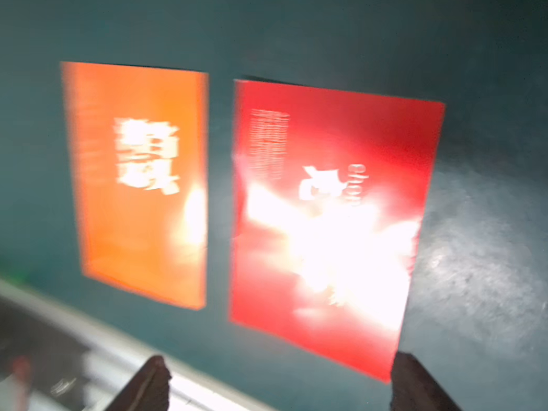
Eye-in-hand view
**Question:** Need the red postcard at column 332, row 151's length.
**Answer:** 14.6 cm

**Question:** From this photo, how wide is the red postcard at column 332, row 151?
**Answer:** 10.3 cm

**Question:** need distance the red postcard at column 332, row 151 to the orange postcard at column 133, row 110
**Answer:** 13.1 cm

